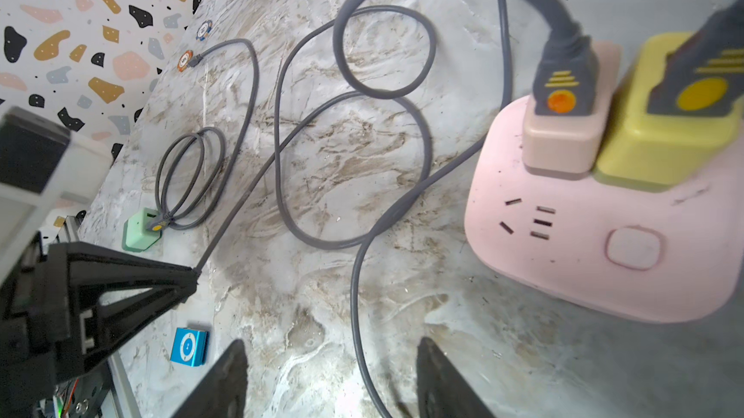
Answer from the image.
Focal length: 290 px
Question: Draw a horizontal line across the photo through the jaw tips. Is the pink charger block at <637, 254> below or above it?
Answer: Above.

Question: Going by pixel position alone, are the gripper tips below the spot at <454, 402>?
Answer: No.

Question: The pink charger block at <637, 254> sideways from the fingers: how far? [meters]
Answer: Right by 0.126 m.

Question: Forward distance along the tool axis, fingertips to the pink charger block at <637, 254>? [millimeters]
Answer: Around 35 mm.

